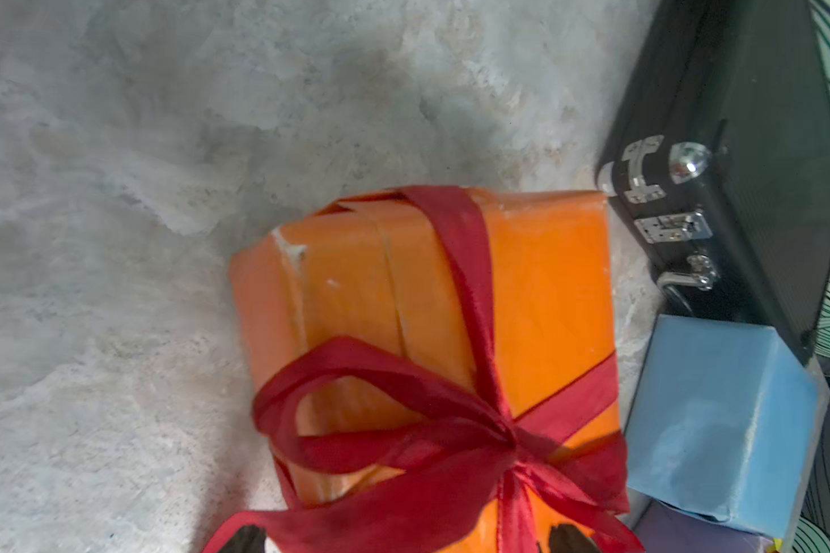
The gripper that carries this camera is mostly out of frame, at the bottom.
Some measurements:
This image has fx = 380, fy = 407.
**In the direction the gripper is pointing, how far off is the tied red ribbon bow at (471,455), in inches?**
approx. 0.8in

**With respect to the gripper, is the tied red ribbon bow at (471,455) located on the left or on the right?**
right

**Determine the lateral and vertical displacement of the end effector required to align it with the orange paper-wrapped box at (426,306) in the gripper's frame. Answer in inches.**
right: 0.2in / up: 1.7in

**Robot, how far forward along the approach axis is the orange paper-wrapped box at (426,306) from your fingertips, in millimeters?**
approx. 34mm

